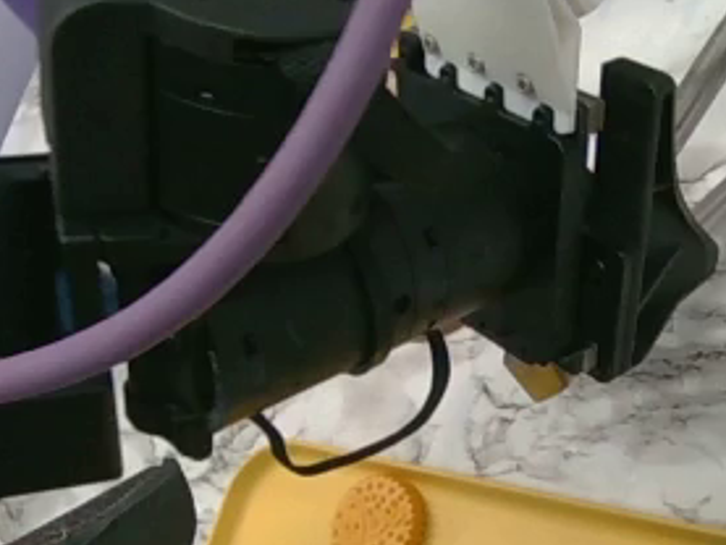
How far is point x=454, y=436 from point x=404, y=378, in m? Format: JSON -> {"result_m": 0.046}
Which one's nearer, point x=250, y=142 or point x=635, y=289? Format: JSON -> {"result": "point x=250, y=142"}
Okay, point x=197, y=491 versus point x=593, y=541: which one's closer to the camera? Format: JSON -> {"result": "point x=593, y=541"}
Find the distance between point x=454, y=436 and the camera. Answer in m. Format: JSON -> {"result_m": 0.470}
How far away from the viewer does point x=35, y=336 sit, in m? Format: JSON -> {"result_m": 0.241}
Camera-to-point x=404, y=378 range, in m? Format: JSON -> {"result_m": 0.504}
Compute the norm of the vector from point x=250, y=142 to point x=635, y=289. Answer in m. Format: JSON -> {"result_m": 0.145}
